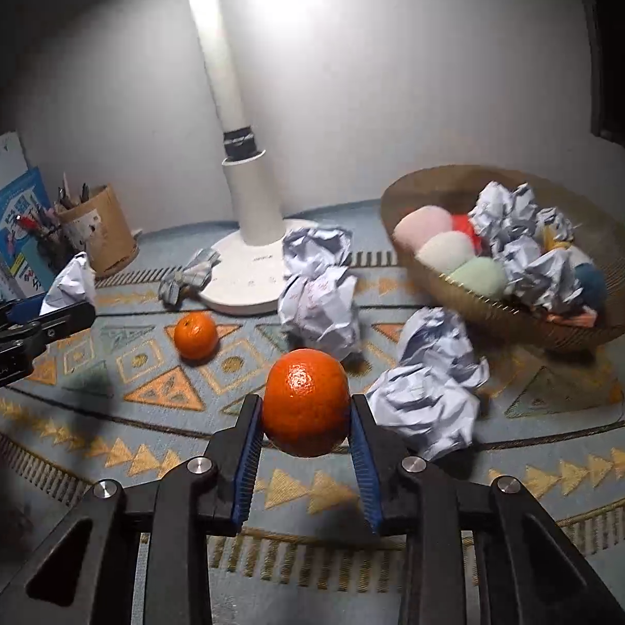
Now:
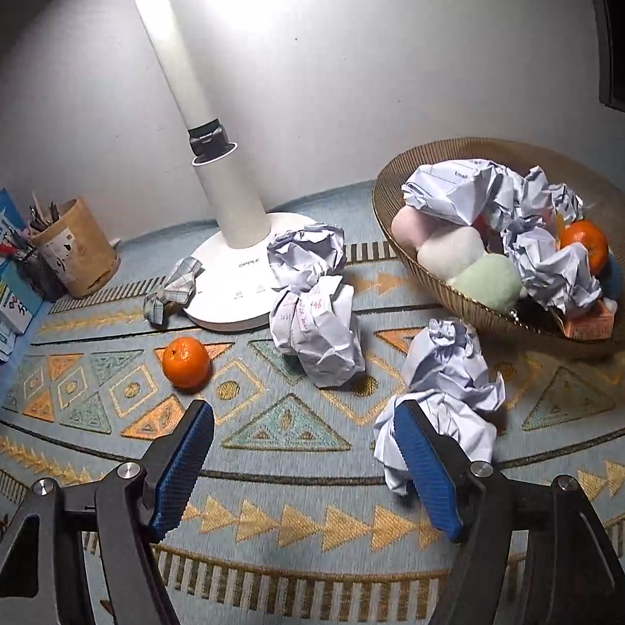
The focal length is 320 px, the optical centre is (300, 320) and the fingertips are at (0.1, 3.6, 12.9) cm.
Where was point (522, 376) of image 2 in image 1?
[506, 372]
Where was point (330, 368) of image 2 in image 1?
[329, 345]
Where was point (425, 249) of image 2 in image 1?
[423, 249]
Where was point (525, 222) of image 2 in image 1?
[512, 231]
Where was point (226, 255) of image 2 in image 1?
[243, 250]
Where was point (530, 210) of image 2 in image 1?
[517, 221]
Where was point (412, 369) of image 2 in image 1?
[403, 345]
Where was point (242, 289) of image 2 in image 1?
[255, 278]
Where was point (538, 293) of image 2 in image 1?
[525, 294]
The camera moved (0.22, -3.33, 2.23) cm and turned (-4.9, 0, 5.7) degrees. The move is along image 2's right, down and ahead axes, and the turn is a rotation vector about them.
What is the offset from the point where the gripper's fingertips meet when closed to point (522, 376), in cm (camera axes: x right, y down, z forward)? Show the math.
Match in image 1: (506, 372)
Lens distortion: too large to triangulate
Estimated depth ~ 17.7 cm
Right of the camera ~ 15.0 cm
Down from the camera ~ 3.8 cm
Offset = (right, down, depth) - fingertips = (15.0, 3.8, 17.7) - (0.1, 3.6, 12.9) = (14.9, 0.2, 4.8) cm
Is that point where the fingertips would close? no
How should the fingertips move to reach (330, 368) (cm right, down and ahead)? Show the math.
Match in image 1: (329, 345)
Lens distortion: small
With the camera's turn undone = (329, 345) rotated by (4.9, 0, -5.7) degrees = (330, 315)
Disparity in y = 315 - 368 = -53 px
Pixels from centre = 315 - 320 = -5 px
Depth = (focal length * move down - pixels from centre * move ahead) / disparity = (320 * (-3.33) - (-5) * 2.23) / (-53) = (-1065.6 - (-11.15)) / (-53) = -1054.45 / (-53) = 19.9 cm
Right of the camera = (x - centre x) * depth / focal length = (330 - 300) * 19.9 / 320 = 1.9 cm
Down from the camera = (y - centre y) * depth / focal length = (368 - 320) * 19.9 / 320 = 3.0 cm
Offset = (right, down, depth) - fingertips = (1.9, 3.0, 19.9) - (0.1, 3.6, 12.9) = (1.8, -0.6, 7.0) cm
Is that point where the fingertips would close? no
